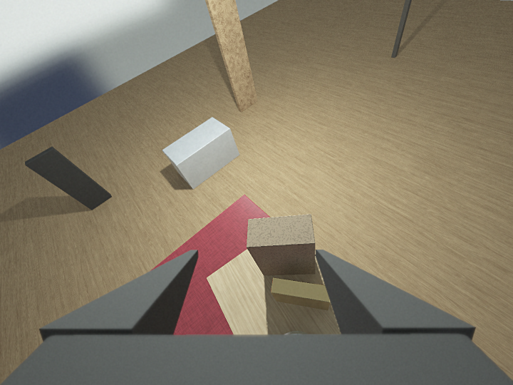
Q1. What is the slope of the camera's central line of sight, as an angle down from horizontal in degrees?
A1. 51

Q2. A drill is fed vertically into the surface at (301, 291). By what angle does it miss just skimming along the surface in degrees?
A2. 90

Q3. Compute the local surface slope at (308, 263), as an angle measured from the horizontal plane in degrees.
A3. 90

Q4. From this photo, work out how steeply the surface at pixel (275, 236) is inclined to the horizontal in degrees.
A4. 0

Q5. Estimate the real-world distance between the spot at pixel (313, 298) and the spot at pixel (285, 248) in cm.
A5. 9.3

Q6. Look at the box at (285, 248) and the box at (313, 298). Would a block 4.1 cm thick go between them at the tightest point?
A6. no

